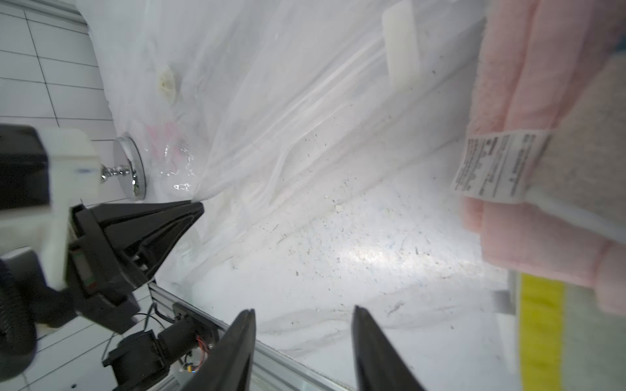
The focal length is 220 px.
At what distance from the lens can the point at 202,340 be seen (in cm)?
44.0

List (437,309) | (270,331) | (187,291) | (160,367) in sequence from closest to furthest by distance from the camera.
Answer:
(437,309) < (270,331) < (160,367) < (187,291)

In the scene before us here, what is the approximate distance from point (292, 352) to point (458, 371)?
0.630 feet

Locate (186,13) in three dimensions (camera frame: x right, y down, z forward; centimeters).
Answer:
(-15.9, -22.5, 29.0)

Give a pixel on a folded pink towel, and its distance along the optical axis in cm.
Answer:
(529, 101), 9.4 cm

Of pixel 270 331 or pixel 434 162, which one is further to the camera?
pixel 270 331

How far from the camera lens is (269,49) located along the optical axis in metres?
0.21

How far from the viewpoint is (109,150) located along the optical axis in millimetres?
612

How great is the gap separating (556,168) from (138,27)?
1.885 ft

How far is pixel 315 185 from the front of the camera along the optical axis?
20.9 cm

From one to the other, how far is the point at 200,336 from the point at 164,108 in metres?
0.41

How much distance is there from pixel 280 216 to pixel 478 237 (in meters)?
0.18

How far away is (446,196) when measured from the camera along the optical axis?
145mm

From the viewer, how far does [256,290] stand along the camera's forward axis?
30.9cm

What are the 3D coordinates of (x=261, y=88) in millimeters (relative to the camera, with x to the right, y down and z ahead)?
(-47, -104, 228)

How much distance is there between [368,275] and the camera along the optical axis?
0.19 m

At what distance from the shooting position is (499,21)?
0.327 feet

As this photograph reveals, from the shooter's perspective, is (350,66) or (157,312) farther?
(157,312)
